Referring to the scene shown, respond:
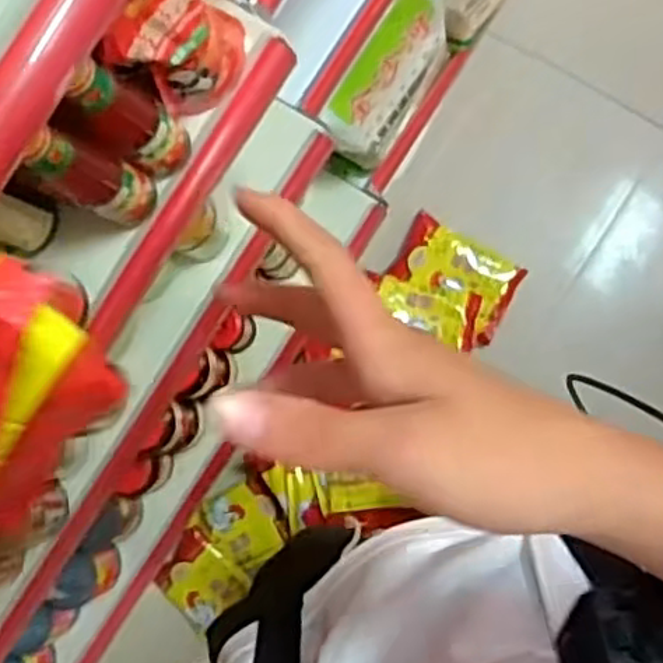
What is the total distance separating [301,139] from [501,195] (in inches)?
29.63

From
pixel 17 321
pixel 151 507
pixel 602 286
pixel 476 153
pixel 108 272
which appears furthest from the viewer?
pixel 476 153

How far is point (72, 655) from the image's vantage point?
1.38 meters

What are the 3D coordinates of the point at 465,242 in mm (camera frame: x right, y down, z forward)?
(234, -157, 1482)

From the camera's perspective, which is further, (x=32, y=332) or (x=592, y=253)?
(x=592, y=253)

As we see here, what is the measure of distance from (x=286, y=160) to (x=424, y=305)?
50.3 cm

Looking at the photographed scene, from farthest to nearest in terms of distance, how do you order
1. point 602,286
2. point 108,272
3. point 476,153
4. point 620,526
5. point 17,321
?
1. point 476,153
2. point 602,286
3. point 108,272
4. point 17,321
5. point 620,526

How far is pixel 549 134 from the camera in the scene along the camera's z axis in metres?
1.63

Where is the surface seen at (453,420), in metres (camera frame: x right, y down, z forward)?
(0.039, 0.028, 0.274)

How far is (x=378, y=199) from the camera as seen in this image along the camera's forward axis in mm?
1390

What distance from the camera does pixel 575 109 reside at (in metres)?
1.57

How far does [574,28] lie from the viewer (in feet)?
7.60

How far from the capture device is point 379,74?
47.01 inches

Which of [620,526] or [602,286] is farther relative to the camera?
[602,286]

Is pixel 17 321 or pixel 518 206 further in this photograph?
pixel 518 206

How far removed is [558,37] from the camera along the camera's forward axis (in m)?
2.37

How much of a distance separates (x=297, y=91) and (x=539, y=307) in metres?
0.78

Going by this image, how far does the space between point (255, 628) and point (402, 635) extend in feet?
0.46

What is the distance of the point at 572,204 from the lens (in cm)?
159.1

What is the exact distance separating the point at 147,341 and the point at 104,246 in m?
0.35

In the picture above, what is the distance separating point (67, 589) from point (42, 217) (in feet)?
2.23

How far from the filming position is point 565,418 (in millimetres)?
280

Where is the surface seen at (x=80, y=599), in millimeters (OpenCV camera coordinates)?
(-360, 382, 1248)
